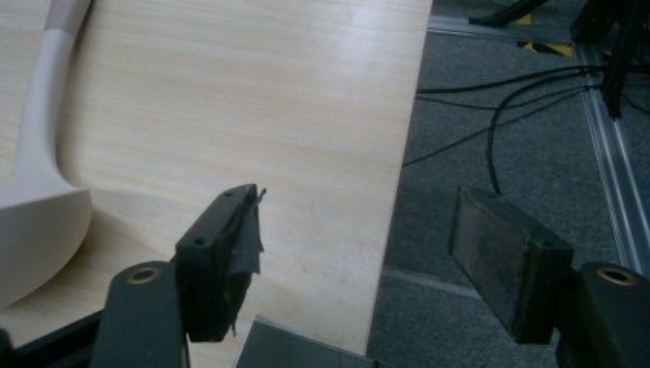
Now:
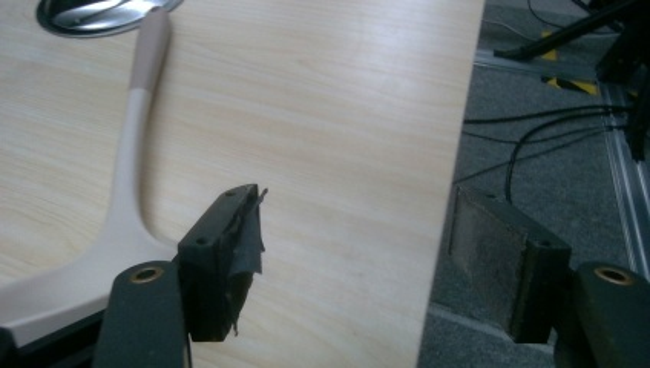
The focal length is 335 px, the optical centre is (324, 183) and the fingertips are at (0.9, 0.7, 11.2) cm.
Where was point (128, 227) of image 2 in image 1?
[39, 178]
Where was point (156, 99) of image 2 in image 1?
[81, 45]
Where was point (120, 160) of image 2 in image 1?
[32, 107]
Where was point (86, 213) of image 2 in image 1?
out of view
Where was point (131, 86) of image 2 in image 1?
[46, 27]
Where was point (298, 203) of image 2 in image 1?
[242, 139]
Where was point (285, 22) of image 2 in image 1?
out of view
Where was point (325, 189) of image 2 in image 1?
[273, 123]
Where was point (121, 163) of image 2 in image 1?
[34, 110]
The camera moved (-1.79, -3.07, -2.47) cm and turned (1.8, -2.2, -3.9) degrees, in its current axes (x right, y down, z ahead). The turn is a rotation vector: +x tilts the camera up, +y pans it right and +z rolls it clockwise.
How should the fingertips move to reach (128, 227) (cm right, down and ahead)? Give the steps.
In image 1: (39, 178)
Lens distortion: small
Without the rotation = (39, 178) rotated by (-1.8, 2.2, 3.9) degrees = (61, 170)
Parallax in x = 61 - 128 = -67 px
Pixels from centre = 61 - 324 = -263 px
Depth = (focal length · move right - pixels from centre · move ahead) / parallax = (335 · (-1.79) - (-263) · (-2.47)) / (-67) = (-599.65 - 649.61) / (-67) = -1249.26 / (-67) = 18.6 cm
Right of the camera ≈ -11.0 cm
Down from the camera ≈ 2.5 cm
Offset = (right, down, depth) - fingertips = (-11.0, 2.5, 18.6) - (0.9, 0.7, 11.2) = (-11.9, 1.8, 7.4) cm
Would the fingertips close on that exact spot? no
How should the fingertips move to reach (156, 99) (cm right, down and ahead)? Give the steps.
In image 1: (81, 45)
Lens distortion: small
Without the rotation = (81, 45) rotated by (-1.8, 2.2, 3.9) degrees = (112, 45)
Parallax in y = 45 - 99 = -54 px
Pixels from centre = 45 - 183 = -138 px
Depth = (focal length · move down - pixels from centre · move ahead) / parallax = (335 · (-3.07) - (-138) · (-2.47)) / (-54) = (-1028.45 - 340.86) / (-54) = -1369.31 / (-54) = 25.4 cm
Right of the camera = (x - centre x) · depth / focal length = (156 - 324) · 25.4 / 335 = -12.7 cm
Down from the camera = (y - centre y) · depth / focal length = (99 - 183) · 25.4 / 335 = -6.4 cm
Offset = (right, down, depth) - fingertips = (-12.7, -6.4, 25.4) - (0.9, 0.7, 11.2) = (-13.6, -7.1, 14.2) cm
Would the fingertips close on that exact spot? no
